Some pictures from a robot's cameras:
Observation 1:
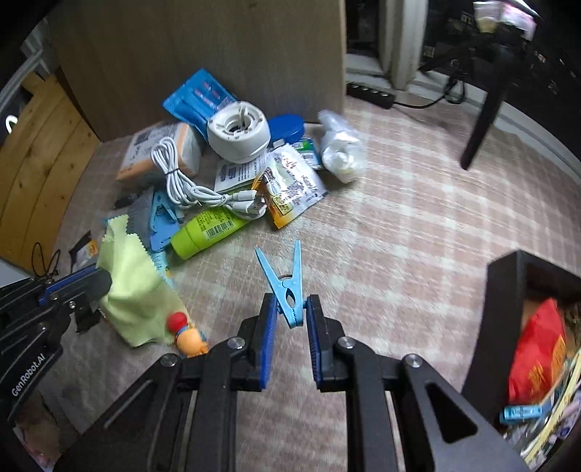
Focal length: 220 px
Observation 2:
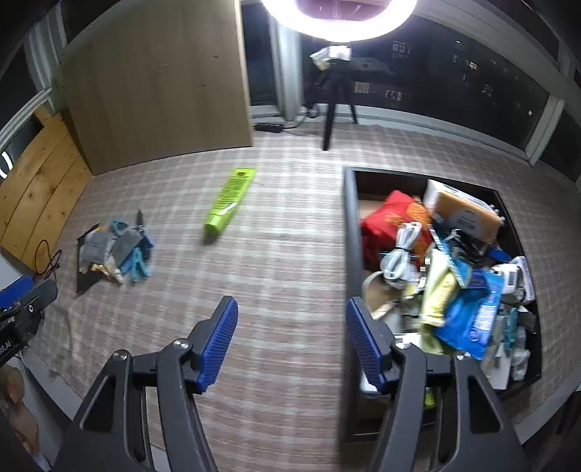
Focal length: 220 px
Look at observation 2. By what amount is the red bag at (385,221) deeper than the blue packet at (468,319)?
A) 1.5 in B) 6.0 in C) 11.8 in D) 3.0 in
D
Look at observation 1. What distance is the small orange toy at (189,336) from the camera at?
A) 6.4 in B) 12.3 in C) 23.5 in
A
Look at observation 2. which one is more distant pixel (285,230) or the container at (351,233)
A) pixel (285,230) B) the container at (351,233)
A
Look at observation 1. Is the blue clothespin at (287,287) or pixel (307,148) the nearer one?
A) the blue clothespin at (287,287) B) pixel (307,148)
A
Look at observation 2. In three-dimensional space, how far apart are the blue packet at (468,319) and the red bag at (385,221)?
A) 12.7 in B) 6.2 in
B
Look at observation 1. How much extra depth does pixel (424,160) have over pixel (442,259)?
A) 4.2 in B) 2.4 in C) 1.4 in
C
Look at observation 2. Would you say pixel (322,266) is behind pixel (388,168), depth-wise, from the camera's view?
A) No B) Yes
A
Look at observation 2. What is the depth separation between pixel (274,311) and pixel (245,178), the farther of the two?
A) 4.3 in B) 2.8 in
A
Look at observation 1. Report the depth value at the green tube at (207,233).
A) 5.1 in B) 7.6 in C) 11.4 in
B
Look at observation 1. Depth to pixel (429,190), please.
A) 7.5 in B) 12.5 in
A
